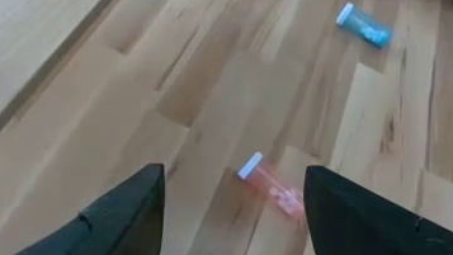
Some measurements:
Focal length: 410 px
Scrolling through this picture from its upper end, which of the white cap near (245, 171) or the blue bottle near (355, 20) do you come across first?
The blue bottle
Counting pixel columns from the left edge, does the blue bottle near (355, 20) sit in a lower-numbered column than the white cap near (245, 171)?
No
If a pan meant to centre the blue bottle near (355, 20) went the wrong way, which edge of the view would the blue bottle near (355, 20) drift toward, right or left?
Right
